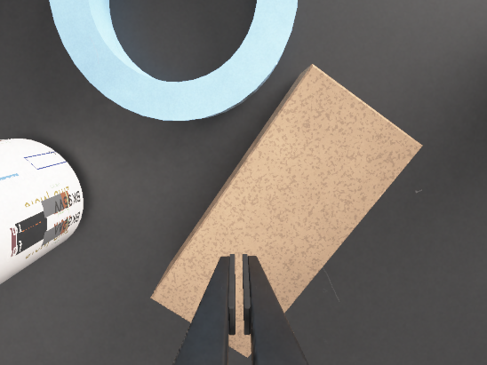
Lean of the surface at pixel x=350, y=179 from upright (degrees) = 90
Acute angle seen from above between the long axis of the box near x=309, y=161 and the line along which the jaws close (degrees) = 55
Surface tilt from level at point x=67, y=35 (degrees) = 0
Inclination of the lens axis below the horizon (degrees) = 78
